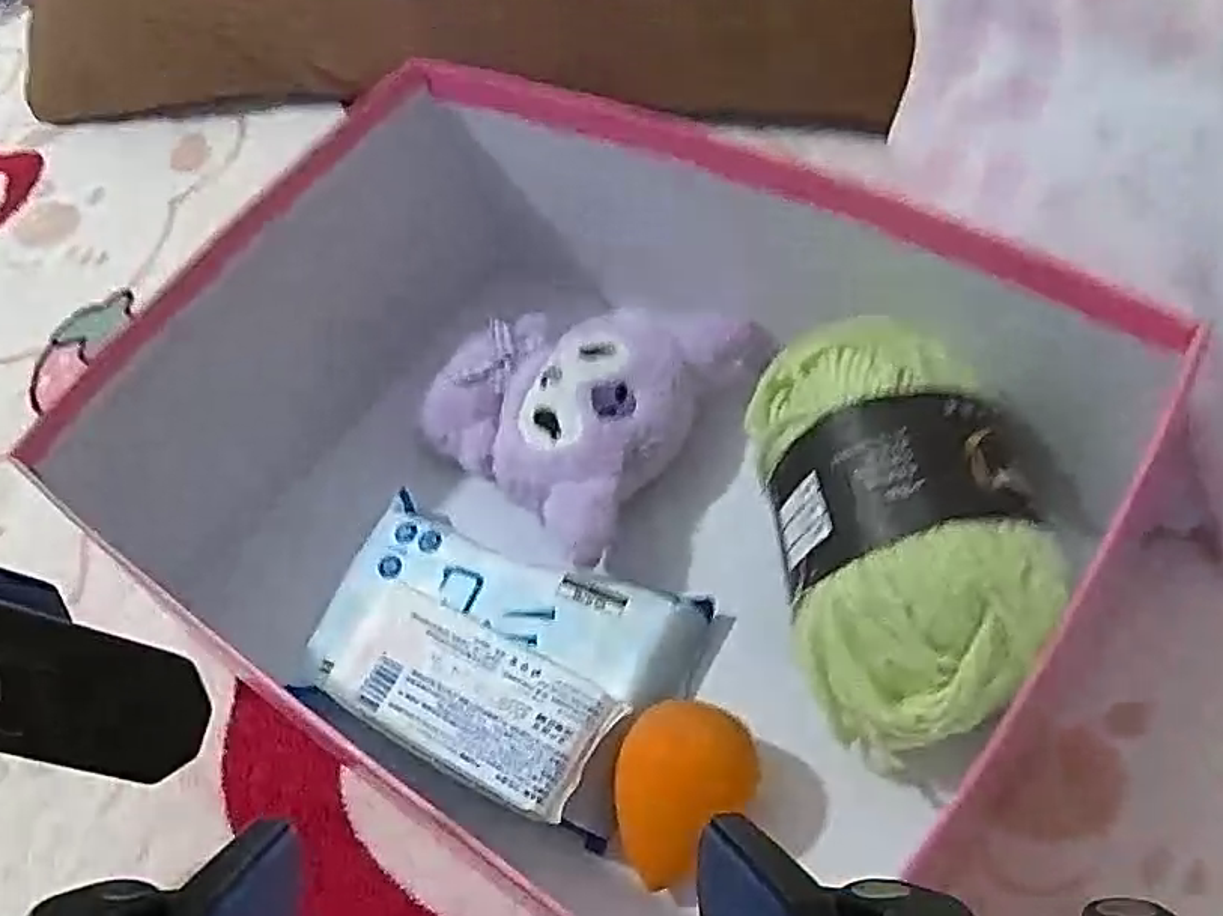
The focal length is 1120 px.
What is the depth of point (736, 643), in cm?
34.9
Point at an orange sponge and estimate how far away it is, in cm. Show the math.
Position in the image: (679, 775)
Opposite edges: (618, 852), (731, 714)
Apparent size = sqrt((731 - 618)^2 + (852 - 714)^2) = 178 px
True size ≈ 4.9 cm
Distance from the camera = focal length * true size / apparent size = 1120 * 4.9 / 178 = 30.8 cm
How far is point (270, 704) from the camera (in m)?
0.389
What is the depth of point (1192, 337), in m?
0.236
